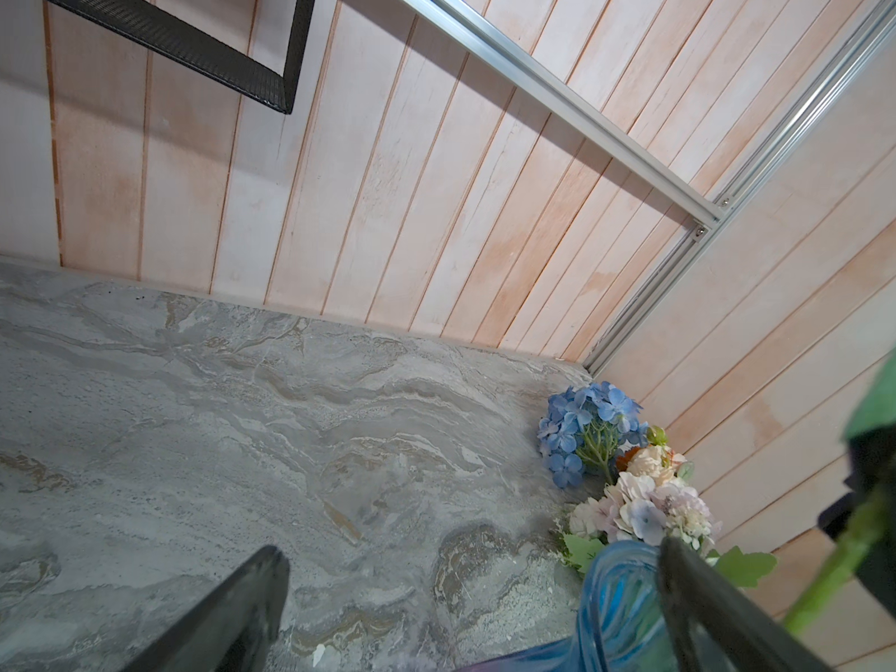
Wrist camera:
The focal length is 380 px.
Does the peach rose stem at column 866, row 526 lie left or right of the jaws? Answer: right
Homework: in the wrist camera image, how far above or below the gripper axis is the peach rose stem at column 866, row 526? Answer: 0.6 cm up
